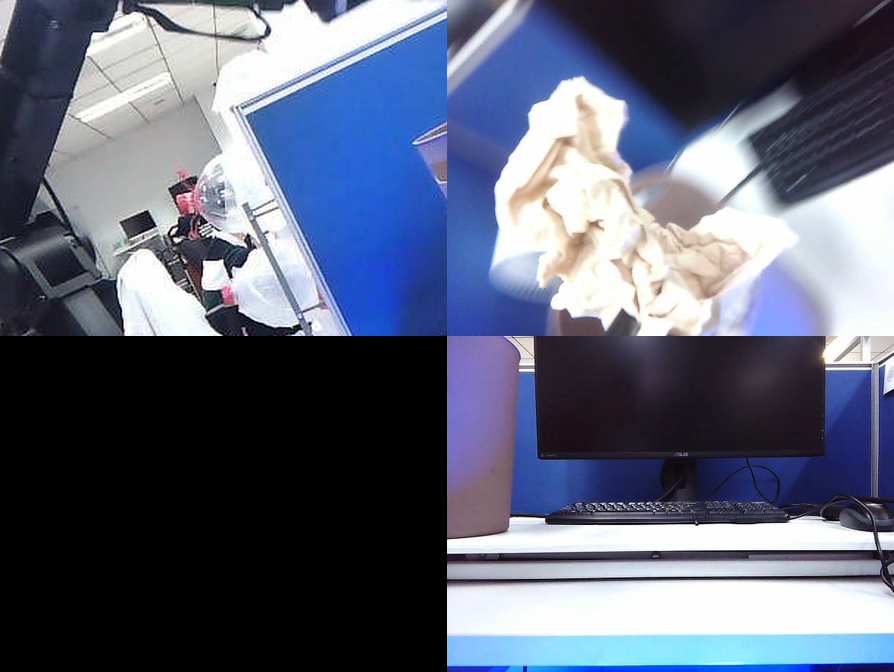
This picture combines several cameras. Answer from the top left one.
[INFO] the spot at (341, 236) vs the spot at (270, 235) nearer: the spot at (341, 236)
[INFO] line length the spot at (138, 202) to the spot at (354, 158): 4196 mm
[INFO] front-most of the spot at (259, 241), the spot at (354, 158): the spot at (354, 158)
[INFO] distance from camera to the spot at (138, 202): 4986 mm
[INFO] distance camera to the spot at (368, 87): 882 mm
